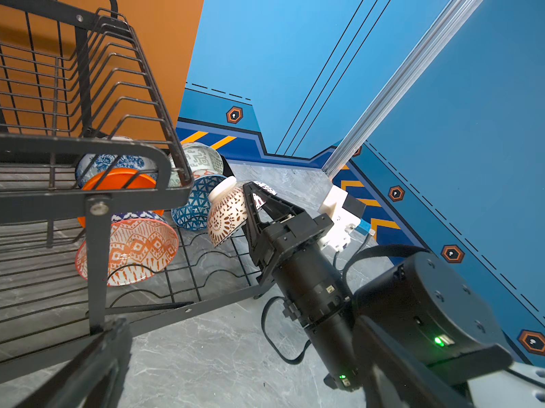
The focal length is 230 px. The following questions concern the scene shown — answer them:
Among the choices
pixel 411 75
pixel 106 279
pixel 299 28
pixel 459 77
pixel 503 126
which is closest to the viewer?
pixel 106 279

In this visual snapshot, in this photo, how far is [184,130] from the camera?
1.719ft

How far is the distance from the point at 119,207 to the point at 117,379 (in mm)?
76

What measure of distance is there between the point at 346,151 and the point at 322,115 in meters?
0.197

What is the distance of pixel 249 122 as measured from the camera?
599 millimetres

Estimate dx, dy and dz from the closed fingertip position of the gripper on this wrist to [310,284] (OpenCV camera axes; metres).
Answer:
(0.045, 0.018, 0.119)

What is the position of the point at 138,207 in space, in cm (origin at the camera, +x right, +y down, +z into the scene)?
(-7.9, 0.2, 12.5)

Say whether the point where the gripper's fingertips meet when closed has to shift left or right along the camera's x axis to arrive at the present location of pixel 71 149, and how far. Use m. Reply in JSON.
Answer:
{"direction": "left", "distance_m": 0.071}

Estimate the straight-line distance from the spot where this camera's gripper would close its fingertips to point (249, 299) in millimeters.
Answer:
317

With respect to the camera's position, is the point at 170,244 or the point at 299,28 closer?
the point at 170,244

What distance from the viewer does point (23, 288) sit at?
0.800 ft

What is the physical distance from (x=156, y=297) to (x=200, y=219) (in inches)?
5.80

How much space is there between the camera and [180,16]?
368 millimetres

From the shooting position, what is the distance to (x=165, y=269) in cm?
32.3

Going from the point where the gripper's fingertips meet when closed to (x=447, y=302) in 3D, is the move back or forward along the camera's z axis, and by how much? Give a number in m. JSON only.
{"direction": "forward", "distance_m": 0.059}

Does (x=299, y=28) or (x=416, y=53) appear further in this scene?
(x=416, y=53)

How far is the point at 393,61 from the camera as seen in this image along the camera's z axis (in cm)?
67.6

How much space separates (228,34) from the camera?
1.399 feet

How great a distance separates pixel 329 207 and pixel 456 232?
540 millimetres

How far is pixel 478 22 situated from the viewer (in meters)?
0.604

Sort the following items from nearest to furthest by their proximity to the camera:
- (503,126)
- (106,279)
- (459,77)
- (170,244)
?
(106,279), (170,244), (503,126), (459,77)

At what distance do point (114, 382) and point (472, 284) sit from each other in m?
0.777

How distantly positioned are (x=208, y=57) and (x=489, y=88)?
64.5cm

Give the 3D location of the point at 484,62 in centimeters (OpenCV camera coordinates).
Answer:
(49.0, -31.2, 60.0)

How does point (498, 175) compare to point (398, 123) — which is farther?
point (398, 123)

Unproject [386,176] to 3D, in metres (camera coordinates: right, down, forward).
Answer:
(0.351, -0.081, 0.771)

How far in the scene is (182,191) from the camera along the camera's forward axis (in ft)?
0.445
